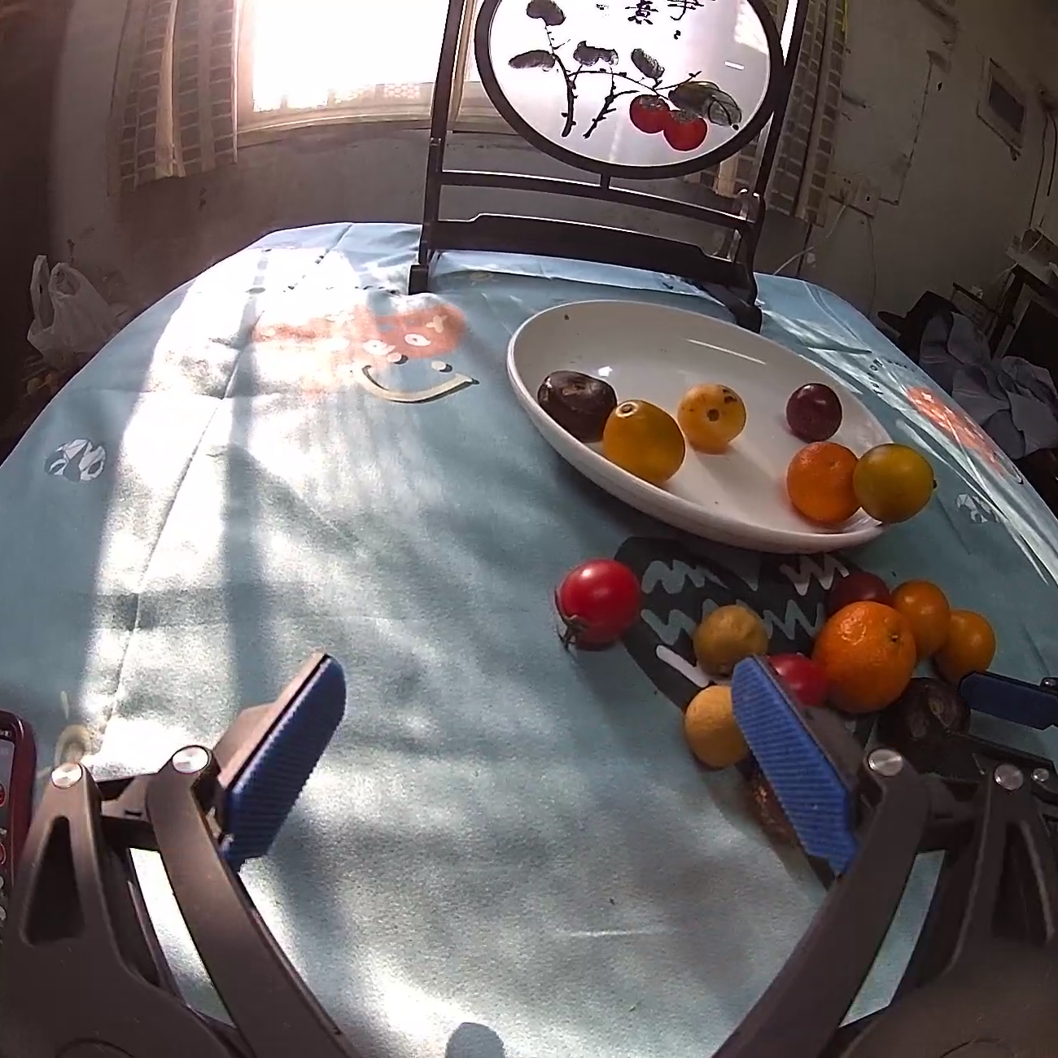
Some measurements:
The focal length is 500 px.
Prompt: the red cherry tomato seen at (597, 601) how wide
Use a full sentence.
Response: The span of the red cherry tomato seen at (597, 601) from edge to edge is 3.0cm.

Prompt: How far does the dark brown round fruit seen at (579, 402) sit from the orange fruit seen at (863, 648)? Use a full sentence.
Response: The dark brown round fruit seen at (579, 402) lies at a distance from the orange fruit seen at (863, 648) of about 17.3cm.

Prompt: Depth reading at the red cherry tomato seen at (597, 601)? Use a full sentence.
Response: The distance between the camera and the red cherry tomato seen at (597, 601) comes out to 17.0cm.

